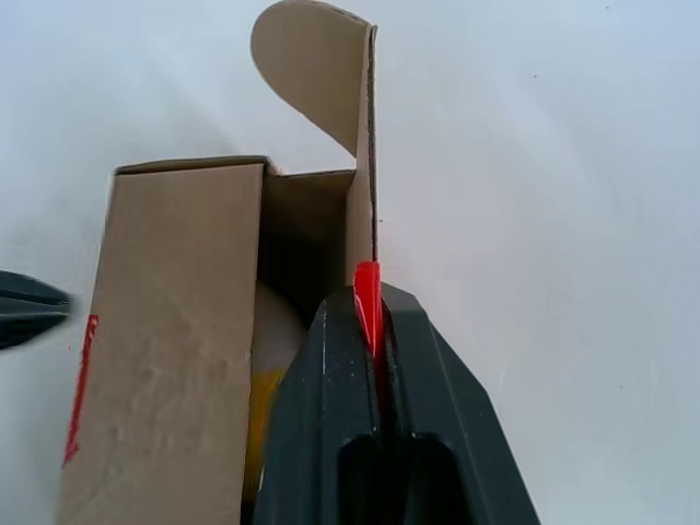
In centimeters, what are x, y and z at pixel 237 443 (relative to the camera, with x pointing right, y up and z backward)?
(-2.4, -4.2, -9.8)

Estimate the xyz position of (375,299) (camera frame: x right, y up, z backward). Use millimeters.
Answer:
(5, -7, -73)

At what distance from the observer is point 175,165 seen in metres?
0.13

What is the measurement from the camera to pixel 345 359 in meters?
0.06

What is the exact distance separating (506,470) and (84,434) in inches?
3.83

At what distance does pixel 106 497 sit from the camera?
0.323 feet

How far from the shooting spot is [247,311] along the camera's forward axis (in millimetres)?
112

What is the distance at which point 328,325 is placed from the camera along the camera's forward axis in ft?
0.23

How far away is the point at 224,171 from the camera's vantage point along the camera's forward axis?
0.411 feet

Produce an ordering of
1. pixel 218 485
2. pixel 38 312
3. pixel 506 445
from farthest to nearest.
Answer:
pixel 38 312
pixel 218 485
pixel 506 445

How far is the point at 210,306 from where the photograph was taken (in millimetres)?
111

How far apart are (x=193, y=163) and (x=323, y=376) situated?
0.09 metres

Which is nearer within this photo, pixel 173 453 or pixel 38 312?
pixel 173 453

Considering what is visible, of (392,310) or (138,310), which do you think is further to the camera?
(138,310)

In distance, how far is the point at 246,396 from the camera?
0.10 meters

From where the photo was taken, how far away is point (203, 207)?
0.12 m

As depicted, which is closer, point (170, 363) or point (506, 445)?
point (506, 445)

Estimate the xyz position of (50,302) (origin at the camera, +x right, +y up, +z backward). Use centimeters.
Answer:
(-10.7, -1.5, -15.5)

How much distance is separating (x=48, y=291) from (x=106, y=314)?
0.06 meters

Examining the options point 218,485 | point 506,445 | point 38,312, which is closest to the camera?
point 506,445

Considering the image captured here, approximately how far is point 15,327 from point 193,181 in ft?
0.29

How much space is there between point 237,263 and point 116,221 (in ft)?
0.12
